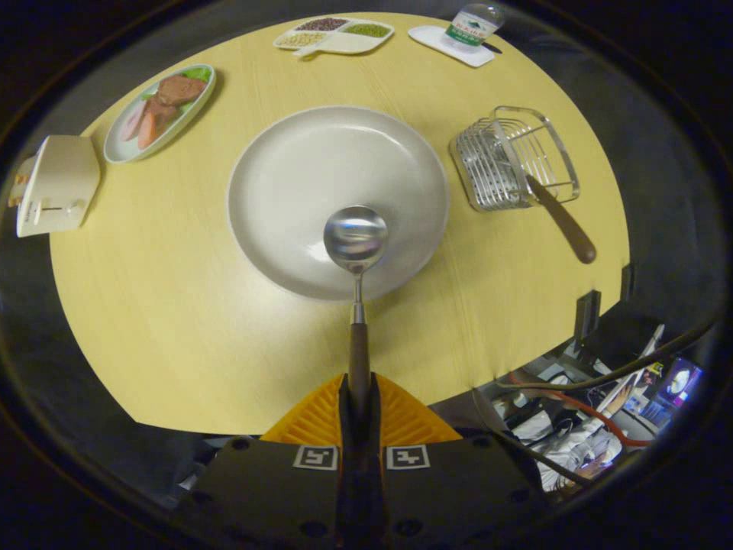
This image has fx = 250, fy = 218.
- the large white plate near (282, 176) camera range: 22 cm
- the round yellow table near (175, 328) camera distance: 25 cm
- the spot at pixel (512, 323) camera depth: 28 cm
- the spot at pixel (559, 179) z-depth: 26 cm
